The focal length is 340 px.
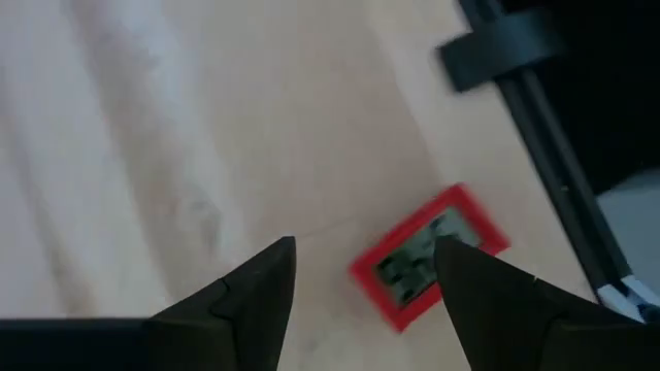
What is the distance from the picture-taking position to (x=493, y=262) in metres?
0.08

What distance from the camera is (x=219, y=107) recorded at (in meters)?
0.16

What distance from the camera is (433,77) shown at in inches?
6.42

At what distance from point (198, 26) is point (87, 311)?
0.14 metres

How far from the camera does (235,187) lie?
0.514 ft

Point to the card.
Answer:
(428, 256)

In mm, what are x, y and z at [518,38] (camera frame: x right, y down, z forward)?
(87, -71, 156)

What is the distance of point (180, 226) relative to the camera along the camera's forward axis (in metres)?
0.15

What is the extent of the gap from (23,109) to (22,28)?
4.2 cm

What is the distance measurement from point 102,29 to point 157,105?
5.0 cm

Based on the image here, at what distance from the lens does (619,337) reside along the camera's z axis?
0.04m

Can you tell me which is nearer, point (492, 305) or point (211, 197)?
point (492, 305)

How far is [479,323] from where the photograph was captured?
81 mm

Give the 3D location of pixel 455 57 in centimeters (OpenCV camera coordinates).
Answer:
(6.0, -6.4, 16.2)

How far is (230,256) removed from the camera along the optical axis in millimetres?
153

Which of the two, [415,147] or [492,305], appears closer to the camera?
[492,305]
